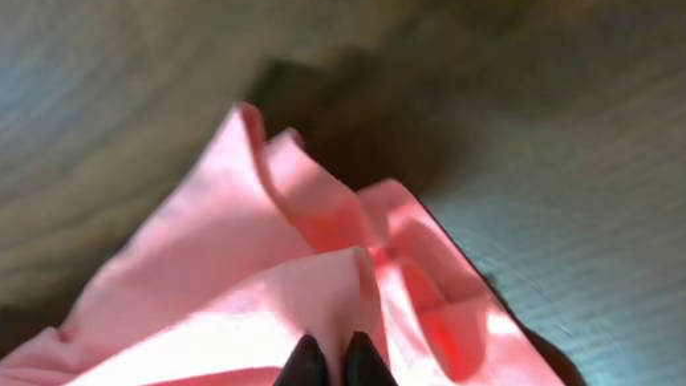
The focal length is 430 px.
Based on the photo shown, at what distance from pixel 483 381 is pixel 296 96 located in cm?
13.0

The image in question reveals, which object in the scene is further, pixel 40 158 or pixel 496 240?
pixel 40 158

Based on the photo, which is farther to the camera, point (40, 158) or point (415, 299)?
point (40, 158)

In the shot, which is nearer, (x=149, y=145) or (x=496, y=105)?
(x=496, y=105)

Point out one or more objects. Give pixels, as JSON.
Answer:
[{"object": "shirt", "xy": [311, 291]}]

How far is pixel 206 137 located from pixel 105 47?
0.205ft

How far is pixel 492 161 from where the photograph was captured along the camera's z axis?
0.492 ft

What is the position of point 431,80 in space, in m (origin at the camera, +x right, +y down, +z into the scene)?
(0.031, -0.039, 0.150)

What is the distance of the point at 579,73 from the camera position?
13.6cm

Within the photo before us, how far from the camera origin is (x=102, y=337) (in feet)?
0.706

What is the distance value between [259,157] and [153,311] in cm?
9.8

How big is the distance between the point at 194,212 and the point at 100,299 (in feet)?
0.269

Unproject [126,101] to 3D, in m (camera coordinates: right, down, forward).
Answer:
(-0.098, -0.041, 0.194)

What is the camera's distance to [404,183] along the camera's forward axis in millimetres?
162

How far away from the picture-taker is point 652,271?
142mm

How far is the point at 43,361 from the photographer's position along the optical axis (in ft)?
0.759

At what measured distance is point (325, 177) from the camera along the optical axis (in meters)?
0.166

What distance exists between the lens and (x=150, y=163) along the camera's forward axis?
7.78 inches
